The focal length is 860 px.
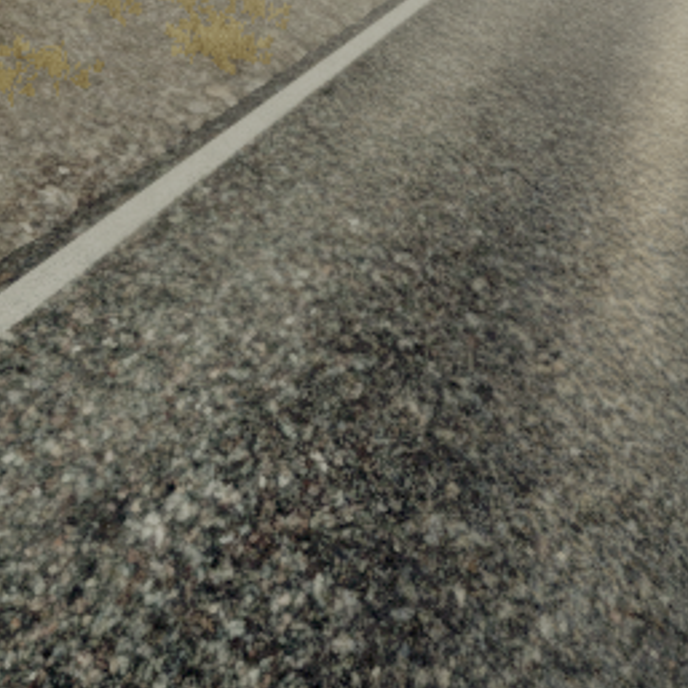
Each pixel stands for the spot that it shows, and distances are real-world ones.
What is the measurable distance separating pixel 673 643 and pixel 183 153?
3.31 m

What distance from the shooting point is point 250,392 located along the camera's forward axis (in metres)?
3.71

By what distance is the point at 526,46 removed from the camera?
7.91 m

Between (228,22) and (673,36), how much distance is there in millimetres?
6199

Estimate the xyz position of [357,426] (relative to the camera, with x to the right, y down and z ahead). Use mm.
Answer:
(49, 311, 3800)

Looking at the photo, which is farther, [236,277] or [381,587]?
[236,277]

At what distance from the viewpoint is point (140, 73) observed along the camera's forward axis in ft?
17.7

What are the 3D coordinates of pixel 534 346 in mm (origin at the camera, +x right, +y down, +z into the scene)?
(990, -32, 4639)

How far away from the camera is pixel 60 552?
295 cm

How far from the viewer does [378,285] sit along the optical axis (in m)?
4.52

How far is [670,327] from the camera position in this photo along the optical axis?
5.28 metres

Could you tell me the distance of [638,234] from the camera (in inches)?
235

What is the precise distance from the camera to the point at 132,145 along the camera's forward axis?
15.8 ft

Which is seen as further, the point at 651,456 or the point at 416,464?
the point at 651,456

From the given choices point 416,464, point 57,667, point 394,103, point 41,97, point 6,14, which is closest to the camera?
point 57,667

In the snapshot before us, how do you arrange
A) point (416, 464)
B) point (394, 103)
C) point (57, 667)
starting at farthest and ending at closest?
point (394, 103) > point (416, 464) > point (57, 667)

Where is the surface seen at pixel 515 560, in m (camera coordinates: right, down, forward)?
(0.66, 0.80, 3.63)

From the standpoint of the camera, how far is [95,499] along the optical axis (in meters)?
3.12

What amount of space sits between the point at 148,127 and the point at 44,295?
1724mm

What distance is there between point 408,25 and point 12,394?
537 cm

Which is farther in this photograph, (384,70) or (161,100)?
(384,70)

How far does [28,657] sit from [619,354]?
133 inches

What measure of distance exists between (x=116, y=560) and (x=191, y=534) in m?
0.28
